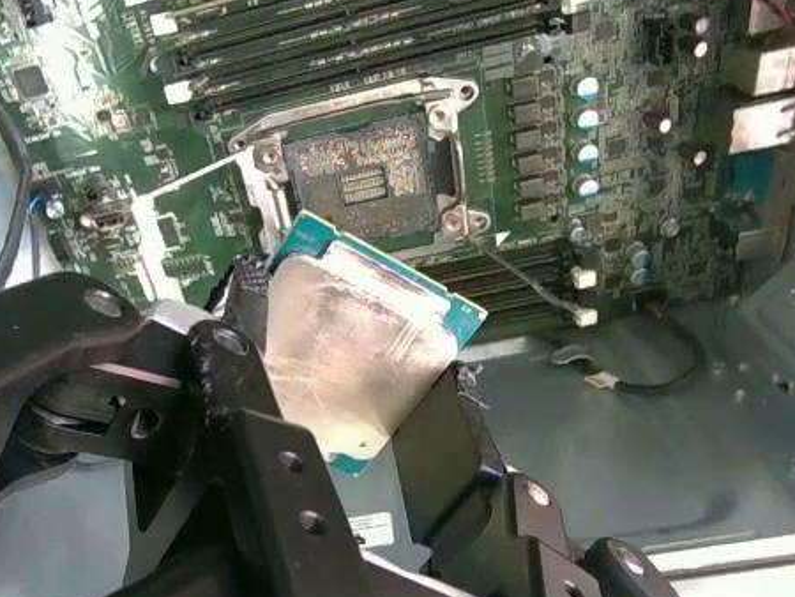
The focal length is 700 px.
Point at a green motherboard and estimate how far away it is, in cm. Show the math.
Location: (527, 113)
Endpoints: (32, 151), (767, 151)
Size in the image = 767 - 32 = 735 px
Actual size ≈ 30.0 cm
Distance from the camera = focal length · actual size / size in the image = 700 · 30.0 / 735 = 28.6 cm
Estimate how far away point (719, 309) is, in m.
0.320
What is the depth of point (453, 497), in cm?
12.8
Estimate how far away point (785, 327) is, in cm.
25.4
